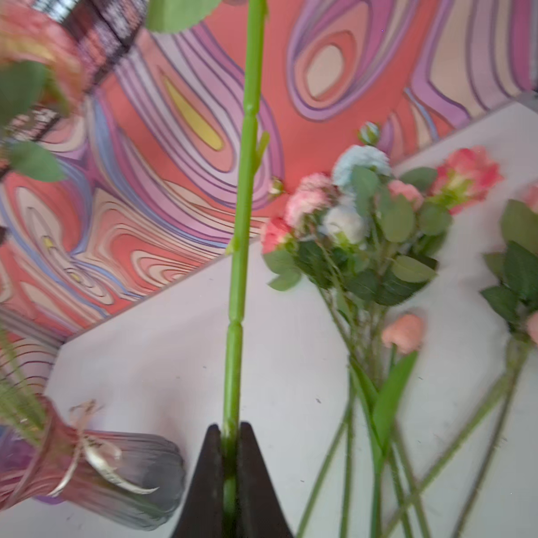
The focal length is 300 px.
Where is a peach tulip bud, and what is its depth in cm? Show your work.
Pixel: (405, 333)
Opposite edges: (397, 347), (412, 314)
Size in pixels = √((412 - 397)² + (347 - 314)²) = 36 px
Physical size ≈ 3.9 cm
Depth = focal length × physical size / size in pixels = 300 × 3.9 / 36 = 32.5 cm
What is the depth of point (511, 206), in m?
0.305
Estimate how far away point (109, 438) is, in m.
0.359
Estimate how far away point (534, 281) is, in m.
0.271
